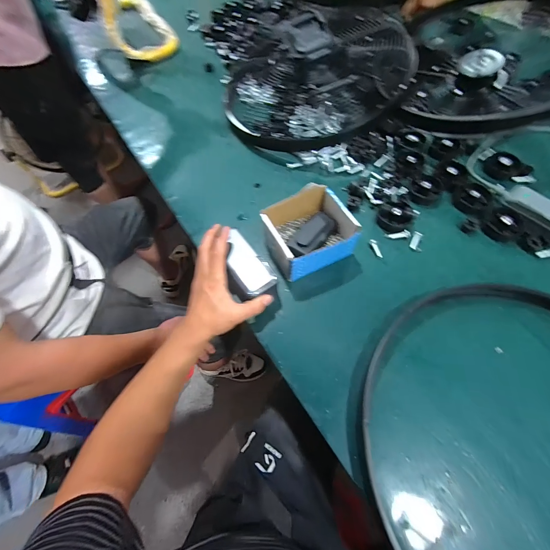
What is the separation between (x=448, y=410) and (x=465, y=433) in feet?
0.099

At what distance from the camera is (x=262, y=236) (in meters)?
0.520

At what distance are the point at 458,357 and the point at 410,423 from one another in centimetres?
12.4

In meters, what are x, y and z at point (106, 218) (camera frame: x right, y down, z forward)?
(-0.468, -0.160, 0.772)

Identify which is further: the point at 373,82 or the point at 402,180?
the point at 373,82

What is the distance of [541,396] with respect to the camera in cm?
37.5

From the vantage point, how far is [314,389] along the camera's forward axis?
15.44 inches

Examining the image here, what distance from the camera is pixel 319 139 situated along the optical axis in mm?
573

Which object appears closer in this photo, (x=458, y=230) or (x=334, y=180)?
(x=458, y=230)

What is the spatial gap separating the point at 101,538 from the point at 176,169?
568 mm

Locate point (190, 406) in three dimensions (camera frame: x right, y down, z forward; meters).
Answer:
(-0.311, 0.484, 1.038)

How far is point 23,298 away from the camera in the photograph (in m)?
0.454

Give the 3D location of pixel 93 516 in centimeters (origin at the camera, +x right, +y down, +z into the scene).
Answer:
(-16.7, 22.2, 26.3)

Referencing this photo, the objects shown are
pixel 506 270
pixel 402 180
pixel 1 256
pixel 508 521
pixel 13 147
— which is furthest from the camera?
pixel 13 147

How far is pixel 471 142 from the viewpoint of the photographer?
589 mm

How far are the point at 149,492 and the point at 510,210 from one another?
125.2 cm

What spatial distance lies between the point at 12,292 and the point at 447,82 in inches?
39.09

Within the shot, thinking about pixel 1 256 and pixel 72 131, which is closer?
pixel 1 256

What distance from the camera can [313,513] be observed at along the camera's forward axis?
0.426 metres

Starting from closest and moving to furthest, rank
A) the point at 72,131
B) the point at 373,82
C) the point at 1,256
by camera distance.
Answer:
the point at 1,256 < the point at 373,82 < the point at 72,131

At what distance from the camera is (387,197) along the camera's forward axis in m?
0.527

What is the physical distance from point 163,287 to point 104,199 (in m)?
0.432

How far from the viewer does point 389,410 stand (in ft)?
1.218
